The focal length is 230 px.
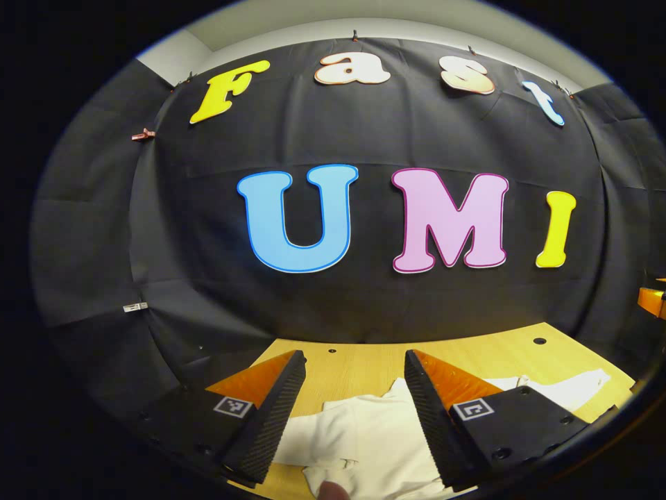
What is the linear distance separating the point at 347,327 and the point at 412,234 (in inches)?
15.64

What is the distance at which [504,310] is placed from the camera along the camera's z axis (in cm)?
58.2

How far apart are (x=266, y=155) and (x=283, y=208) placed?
185 mm

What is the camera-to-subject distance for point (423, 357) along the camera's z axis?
122 mm

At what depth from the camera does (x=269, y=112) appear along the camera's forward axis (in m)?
0.53

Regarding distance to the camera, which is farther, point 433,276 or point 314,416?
point 433,276

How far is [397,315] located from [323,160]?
1.809ft

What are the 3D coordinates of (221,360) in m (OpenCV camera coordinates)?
(-0.442, 0.468, 0.683)

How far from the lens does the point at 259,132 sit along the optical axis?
21.33 inches

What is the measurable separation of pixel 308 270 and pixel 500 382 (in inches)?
25.11

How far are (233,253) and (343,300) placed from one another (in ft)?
1.22

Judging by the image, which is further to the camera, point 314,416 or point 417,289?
point 417,289

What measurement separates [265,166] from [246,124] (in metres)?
0.18

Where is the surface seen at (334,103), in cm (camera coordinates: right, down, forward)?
(-1.0, -46.9, 50.5)

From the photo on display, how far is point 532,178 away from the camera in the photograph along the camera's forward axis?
17.85 inches

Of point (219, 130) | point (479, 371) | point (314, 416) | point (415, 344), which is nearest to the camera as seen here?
point (314, 416)

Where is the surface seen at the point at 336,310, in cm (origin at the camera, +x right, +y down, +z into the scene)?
(0.7, 20.7, 65.6)

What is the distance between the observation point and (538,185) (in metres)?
0.45

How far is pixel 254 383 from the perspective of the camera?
0.09 meters

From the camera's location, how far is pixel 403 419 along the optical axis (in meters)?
0.32

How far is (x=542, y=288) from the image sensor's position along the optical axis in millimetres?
534

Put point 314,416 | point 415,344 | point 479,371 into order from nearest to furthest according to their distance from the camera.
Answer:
point 314,416, point 479,371, point 415,344

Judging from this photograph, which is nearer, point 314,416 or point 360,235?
point 314,416
